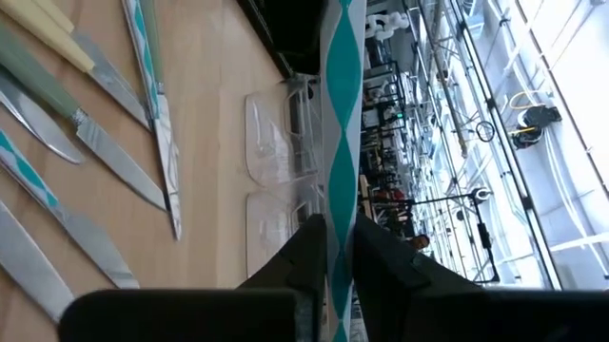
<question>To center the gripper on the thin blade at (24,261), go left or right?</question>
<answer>Left.</answer>
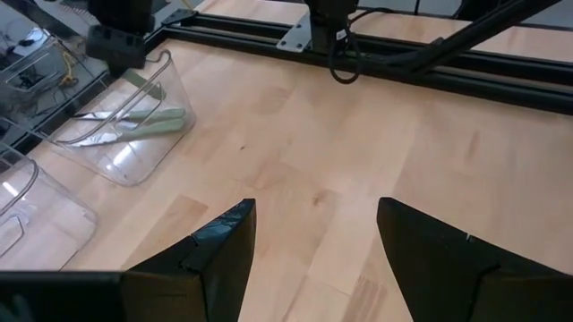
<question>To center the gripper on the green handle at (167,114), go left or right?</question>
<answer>Left.</answer>
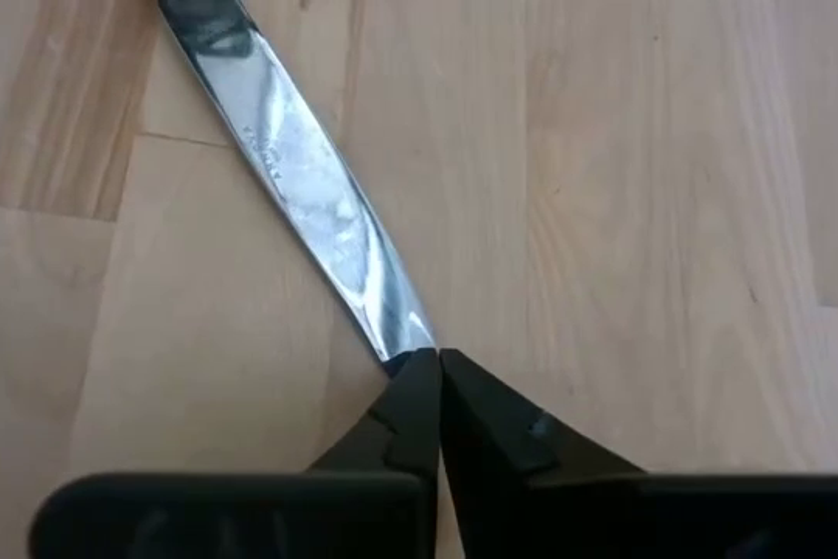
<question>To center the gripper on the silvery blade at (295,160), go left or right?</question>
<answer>Left.</answer>
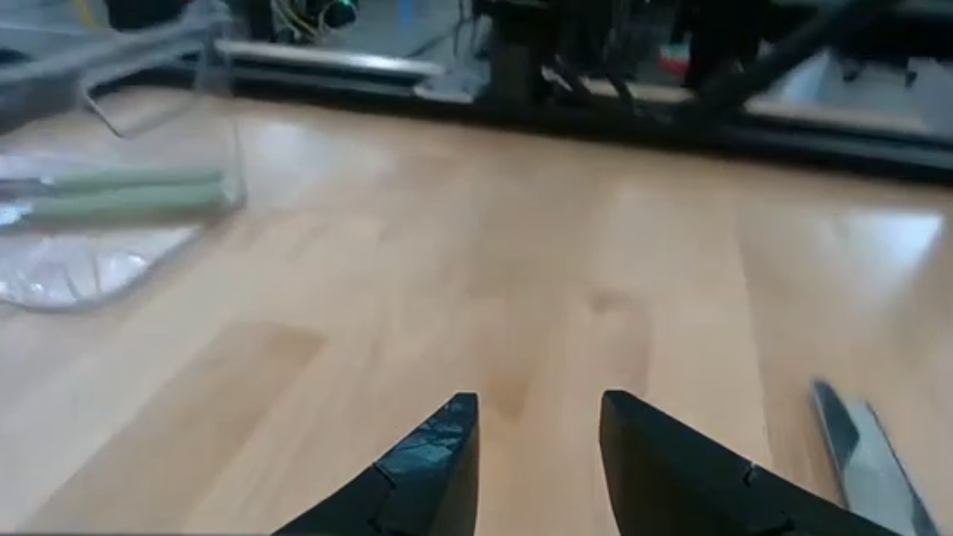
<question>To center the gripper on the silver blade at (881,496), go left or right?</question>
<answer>Right.</answer>
